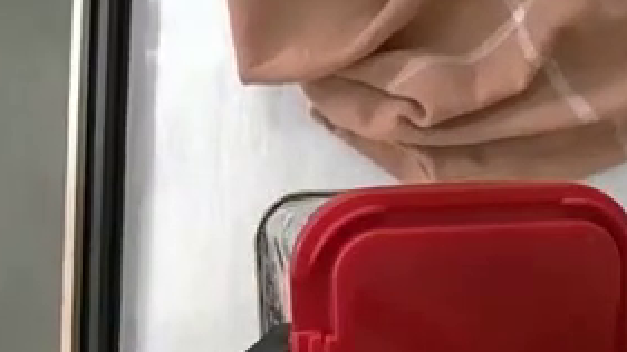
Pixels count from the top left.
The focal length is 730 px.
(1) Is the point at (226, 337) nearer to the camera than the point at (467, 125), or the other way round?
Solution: point at (467, 125)
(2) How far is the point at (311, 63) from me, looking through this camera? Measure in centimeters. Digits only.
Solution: 34.1
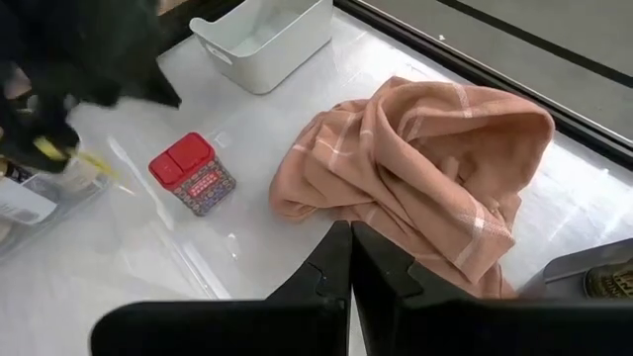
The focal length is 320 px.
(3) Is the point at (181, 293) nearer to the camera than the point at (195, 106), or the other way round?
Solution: point at (181, 293)
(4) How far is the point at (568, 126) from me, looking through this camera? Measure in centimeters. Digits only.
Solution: 39.8
